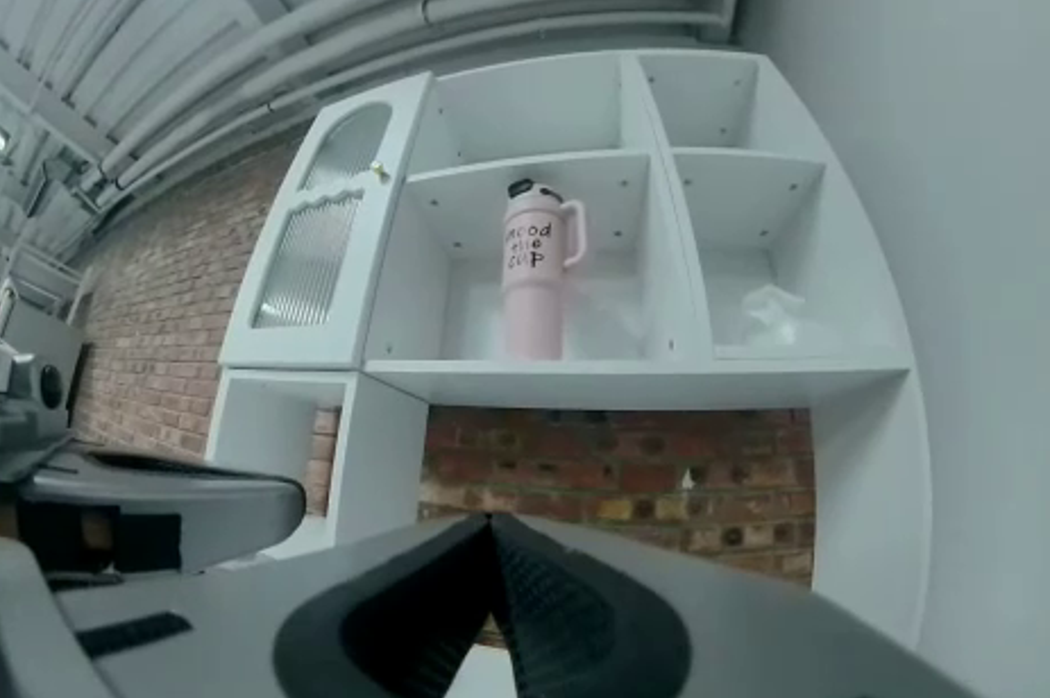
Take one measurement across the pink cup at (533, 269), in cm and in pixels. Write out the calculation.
Real span ≈ 8.0 cm
Edges: (501, 268), (565, 271)
Apparent span = √((565 − 501)² + (271 − 268)²) = 64 px
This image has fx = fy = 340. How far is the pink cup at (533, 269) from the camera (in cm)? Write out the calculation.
Distance from the camera = focal length × real span ÷ apparent span = 340 × 8.0 ÷ 64 = 42.5 cm
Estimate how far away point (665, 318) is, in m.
0.420
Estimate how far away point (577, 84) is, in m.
0.586
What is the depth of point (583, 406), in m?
0.543
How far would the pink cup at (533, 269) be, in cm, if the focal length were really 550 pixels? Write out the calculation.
Distance from the camera = focal length × real span ÷ apparent span = 550 × 8.0 ÷ 64 = 68.8 cm
